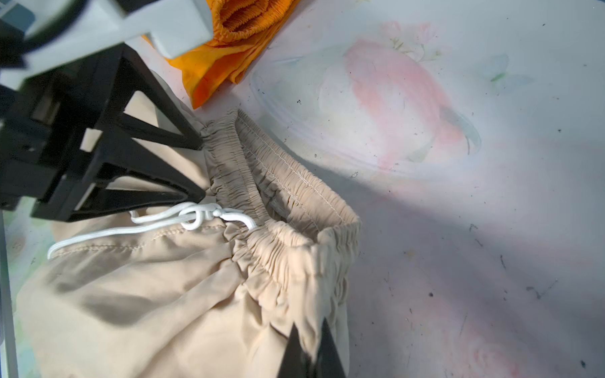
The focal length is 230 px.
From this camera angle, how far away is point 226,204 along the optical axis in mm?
200

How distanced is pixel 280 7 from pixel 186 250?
310 millimetres

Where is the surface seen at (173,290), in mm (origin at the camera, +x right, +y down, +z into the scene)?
(-93, 69, 164)

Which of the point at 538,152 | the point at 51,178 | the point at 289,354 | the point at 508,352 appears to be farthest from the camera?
the point at 538,152

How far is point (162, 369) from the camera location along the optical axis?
148 mm

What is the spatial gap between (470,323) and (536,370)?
0.146 feet

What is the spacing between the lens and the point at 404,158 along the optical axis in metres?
0.223

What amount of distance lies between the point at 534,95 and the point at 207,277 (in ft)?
1.061

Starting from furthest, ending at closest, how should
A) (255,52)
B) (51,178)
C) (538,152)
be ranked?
(255,52) > (538,152) > (51,178)

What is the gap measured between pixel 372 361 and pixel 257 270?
116mm

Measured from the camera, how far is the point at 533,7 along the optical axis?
0.242 metres

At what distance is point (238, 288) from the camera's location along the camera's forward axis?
15.7cm

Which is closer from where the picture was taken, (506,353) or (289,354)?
(289,354)

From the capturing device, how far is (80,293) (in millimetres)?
167

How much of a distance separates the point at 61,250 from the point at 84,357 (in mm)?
87

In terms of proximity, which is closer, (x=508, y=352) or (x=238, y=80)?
(x=508, y=352)

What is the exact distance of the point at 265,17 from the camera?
1.020 ft

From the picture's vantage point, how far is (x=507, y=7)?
0.250 metres

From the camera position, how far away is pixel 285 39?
12.66 inches

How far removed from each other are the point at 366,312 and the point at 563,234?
0.165m

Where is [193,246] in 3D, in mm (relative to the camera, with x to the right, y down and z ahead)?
(-89, 45, 186)

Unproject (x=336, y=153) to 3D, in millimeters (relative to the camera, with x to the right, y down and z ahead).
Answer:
(37, -35, 244)

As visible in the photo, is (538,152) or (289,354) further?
(538,152)
